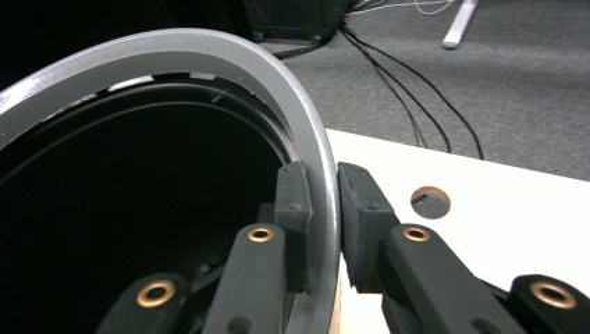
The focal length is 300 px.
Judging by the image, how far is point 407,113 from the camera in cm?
131.1

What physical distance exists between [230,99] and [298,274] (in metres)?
0.134

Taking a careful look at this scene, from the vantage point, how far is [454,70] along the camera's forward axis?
1389 mm

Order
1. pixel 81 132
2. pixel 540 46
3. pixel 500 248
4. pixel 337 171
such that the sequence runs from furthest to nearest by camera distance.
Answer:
pixel 540 46
pixel 500 248
pixel 81 132
pixel 337 171

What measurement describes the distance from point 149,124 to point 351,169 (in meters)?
0.166

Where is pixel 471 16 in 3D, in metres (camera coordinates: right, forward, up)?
(0.915, 1.552, 0.780)

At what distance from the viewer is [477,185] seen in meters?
0.390

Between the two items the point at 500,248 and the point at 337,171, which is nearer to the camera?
the point at 337,171

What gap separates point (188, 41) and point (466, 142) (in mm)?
1223

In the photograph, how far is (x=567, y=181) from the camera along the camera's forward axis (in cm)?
36.7

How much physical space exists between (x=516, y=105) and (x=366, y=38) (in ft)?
2.734

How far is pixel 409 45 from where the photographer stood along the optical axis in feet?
5.139

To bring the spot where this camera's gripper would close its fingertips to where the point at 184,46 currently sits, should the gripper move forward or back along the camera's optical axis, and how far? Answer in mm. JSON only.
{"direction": "forward", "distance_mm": 60}

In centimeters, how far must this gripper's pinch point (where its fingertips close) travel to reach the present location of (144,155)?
16.2

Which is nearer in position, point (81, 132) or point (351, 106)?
point (81, 132)

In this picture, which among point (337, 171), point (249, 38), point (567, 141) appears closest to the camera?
point (337, 171)

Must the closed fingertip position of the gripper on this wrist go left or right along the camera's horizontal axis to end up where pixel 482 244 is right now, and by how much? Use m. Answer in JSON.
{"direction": "right", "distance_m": 0.209}

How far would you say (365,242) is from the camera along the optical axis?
78 mm

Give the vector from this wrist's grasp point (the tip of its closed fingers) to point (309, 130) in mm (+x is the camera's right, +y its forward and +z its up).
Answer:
(-3, 2, 20)

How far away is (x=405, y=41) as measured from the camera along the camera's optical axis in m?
1.594

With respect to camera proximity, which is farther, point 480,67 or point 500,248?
point 480,67

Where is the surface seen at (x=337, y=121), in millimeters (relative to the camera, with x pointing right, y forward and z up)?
(196, 1379, 204)

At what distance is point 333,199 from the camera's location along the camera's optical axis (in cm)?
9.5

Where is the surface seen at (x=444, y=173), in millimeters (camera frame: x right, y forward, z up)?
(205, 411, -9)

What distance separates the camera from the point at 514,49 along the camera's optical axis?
137.7 cm

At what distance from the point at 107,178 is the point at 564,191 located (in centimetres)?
48.4

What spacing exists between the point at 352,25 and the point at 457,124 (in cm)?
93.1
